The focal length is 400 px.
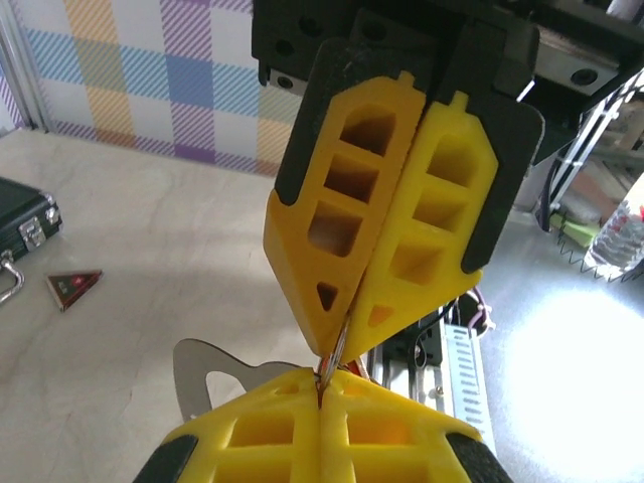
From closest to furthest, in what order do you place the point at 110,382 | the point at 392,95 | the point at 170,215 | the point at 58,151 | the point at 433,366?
the point at 392,95 < the point at 110,382 < the point at 433,366 < the point at 170,215 < the point at 58,151

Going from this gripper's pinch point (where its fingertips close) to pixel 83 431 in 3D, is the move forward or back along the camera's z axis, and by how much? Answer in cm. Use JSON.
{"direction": "forward", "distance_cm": 27.2}

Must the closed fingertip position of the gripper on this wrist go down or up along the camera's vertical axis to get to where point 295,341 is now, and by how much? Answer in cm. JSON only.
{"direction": "down", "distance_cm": 8.3}

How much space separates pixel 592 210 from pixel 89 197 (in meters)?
0.855

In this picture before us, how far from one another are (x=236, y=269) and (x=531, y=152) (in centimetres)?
49.2

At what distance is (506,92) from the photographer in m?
0.086

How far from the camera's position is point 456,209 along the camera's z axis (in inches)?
3.49

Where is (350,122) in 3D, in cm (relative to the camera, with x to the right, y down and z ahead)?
(0.8, -2.7, 8.7)

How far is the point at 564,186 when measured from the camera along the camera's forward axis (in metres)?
0.697

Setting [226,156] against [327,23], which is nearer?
[327,23]

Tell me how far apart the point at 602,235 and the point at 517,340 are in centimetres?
26.2

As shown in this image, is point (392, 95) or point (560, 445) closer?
point (392, 95)

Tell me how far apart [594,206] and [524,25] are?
30.20 inches

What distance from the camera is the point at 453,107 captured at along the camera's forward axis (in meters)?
0.086

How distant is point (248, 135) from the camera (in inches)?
30.81

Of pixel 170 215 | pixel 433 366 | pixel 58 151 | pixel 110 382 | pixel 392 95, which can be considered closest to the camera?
pixel 392 95

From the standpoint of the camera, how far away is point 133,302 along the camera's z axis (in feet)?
1.587

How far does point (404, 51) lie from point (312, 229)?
0.045 m

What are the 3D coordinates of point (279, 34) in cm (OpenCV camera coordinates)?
(-1.1, -5.9, 11.2)

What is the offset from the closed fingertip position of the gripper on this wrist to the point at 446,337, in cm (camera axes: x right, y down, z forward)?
(16.6, 8.6, 41.2)

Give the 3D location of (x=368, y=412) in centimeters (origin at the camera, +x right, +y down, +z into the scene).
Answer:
(1.0, 3.1, 7.2)

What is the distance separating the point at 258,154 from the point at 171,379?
1.669 feet

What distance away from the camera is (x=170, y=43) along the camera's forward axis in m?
0.696

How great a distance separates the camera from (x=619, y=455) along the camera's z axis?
0.417 metres

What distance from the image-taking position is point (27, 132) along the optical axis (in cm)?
75.5

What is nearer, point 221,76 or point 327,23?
point 327,23

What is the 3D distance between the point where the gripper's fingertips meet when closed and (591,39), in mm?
111
